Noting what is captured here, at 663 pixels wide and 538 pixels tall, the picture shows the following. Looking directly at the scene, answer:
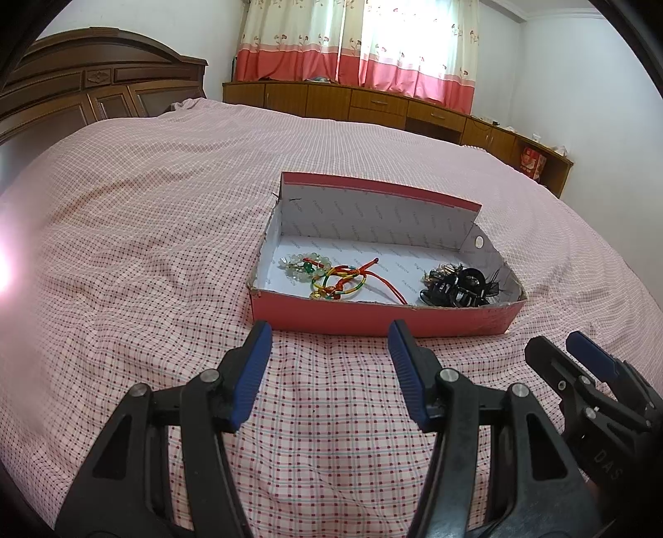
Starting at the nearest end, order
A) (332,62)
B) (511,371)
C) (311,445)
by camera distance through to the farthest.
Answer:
(311,445) < (511,371) < (332,62)

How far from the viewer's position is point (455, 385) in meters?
0.065

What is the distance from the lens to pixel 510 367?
0.193m

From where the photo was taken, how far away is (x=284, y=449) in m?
0.128

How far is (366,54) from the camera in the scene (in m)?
1.791

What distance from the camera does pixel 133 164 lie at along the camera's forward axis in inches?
14.24

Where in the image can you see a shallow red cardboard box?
(385, 320)

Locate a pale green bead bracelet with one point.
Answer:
(305,264)

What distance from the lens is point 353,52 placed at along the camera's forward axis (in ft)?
5.743

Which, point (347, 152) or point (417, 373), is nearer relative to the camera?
point (417, 373)

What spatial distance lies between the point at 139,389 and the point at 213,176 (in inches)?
18.14

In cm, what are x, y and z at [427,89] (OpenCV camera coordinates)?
(103.3, -180.5, 201.5)

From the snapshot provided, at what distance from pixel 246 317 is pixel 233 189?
275mm

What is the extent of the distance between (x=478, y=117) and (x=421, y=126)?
0.851m

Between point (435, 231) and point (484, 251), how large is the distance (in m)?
0.077

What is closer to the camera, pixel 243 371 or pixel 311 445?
pixel 243 371

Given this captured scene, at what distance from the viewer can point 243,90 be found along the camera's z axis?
176.3cm

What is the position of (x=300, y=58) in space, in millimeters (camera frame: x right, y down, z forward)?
(-241, -1889, 1756)

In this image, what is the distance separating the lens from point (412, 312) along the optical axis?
0.620 feet
